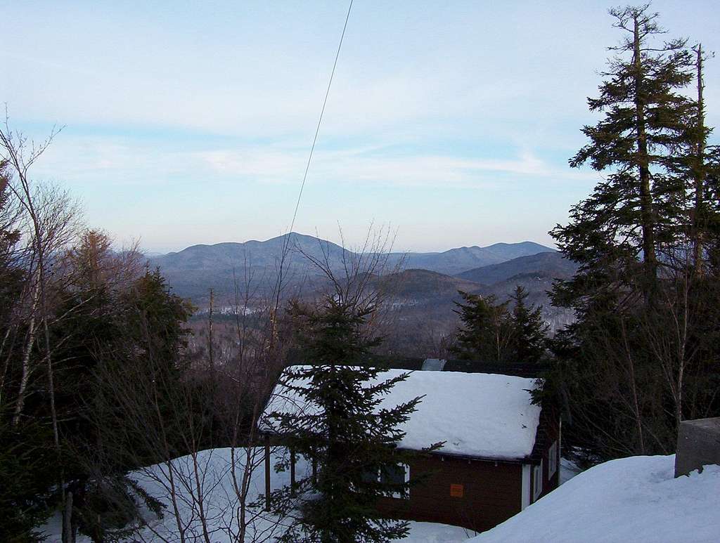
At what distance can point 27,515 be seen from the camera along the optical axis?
352 inches

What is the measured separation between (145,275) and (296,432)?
1128 cm

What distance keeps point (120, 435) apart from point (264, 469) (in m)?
5.90

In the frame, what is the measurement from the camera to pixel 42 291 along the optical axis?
1036cm

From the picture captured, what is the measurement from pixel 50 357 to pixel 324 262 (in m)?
6.71

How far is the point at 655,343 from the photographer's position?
1113cm

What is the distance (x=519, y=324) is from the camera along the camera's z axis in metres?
24.7

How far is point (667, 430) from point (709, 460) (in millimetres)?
7704

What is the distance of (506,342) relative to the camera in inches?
960

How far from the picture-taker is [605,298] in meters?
13.3

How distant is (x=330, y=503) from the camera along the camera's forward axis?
7.30m

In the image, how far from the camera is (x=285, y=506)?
7.29 m

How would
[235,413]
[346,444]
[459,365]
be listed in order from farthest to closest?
[459,365] → [346,444] → [235,413]

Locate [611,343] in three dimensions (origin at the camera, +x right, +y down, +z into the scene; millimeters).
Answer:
(6455, 1860, 12727)

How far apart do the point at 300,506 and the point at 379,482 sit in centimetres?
126

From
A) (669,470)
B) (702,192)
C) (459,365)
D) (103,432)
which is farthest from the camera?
(459,365)

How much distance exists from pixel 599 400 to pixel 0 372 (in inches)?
598

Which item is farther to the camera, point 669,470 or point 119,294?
point 119,294

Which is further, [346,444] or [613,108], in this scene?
[613,108]

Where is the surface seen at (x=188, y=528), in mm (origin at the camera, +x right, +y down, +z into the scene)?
(-2381, 3564, 6863)

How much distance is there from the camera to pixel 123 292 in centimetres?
1559

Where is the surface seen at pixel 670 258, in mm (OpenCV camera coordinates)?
(7829, -319, 12500)

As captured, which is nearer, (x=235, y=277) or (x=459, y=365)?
(x=235, y=277)
